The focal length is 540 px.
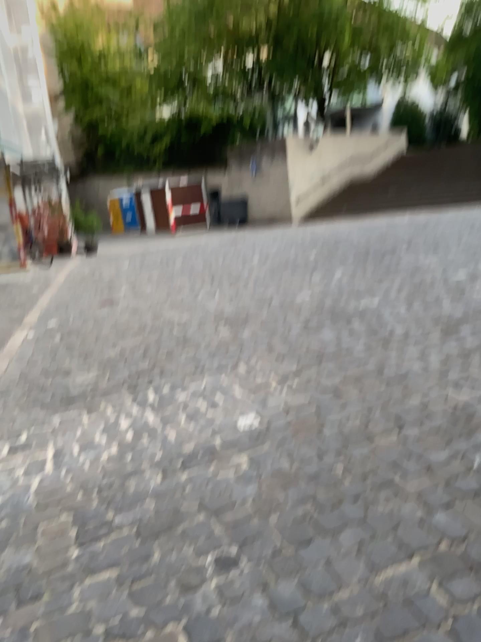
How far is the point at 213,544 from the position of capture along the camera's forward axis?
216 centimetres

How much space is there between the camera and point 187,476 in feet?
8.75

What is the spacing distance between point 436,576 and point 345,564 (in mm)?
305

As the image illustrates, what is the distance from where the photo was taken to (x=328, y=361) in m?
4.07

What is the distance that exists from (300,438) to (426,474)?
0.69 metres

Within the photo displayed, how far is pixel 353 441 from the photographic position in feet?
8.96

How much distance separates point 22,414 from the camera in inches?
152

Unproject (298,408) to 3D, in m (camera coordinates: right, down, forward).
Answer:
(0.34, 0.53, 3.21)

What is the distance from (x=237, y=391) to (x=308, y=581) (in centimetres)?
184

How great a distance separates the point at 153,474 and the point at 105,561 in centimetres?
63

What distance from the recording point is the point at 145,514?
2.42m

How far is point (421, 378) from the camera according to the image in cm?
340

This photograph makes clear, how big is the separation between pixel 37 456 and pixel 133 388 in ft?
3.47

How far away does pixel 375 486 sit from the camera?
234cm

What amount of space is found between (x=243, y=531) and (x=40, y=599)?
0.80m

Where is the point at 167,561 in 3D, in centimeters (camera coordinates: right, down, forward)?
(-29, 95, 211)

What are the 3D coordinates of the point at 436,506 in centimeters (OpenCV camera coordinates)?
(78, 75, 216)

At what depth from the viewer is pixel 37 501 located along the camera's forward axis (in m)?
2.65
